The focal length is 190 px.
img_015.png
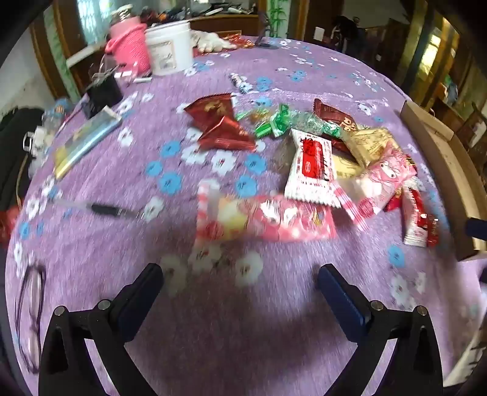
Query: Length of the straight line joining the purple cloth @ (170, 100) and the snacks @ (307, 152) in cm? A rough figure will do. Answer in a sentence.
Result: Going straight from the purple cloth @ (170, 100) to the snacks @ (307, 152) covers 19 centimeters.
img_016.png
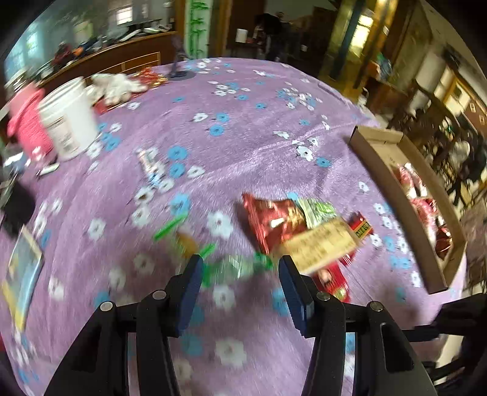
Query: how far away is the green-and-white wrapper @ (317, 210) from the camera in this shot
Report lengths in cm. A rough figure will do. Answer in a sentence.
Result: In this image, the depth of the green-and-white wrapper @ (317, 210) is roughly 17 centimeters.
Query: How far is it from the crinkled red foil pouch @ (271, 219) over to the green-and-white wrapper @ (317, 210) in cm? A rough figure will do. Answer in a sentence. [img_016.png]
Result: The crinkled red foil pouch @ (271, 219) and the green-and-white wrapper @ (317, 210) are 5 centimeters apart.
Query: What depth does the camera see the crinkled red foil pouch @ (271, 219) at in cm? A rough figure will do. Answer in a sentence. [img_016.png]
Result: The crinkled red foil pouch @ (271, 219) is at a depth of 15 centimeters.
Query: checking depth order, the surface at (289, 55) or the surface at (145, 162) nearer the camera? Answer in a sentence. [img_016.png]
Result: Of the surface at (289, 55) and the surface at (145, 162), the one in front from the camera's view is the surface at (145, 162).
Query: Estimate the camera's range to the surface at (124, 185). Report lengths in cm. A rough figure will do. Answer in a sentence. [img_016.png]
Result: The picture puts the surface at (124, 185) at a depth of 18 centimeters.
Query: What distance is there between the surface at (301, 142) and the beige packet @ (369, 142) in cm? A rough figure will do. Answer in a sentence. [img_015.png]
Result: The segment joining the surface at (301, 142) and the beige packet @ (369, 142) has a length of 8 centimeters.
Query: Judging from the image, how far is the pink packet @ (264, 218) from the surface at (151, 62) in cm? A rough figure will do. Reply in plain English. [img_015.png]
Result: Straight-line distance, the pink packet @ (264, 218) to the surface at (151, 62): 35 centimeters.
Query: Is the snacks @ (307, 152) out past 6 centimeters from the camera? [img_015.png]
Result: Yes
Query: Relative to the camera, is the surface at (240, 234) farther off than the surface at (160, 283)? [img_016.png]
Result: Yes
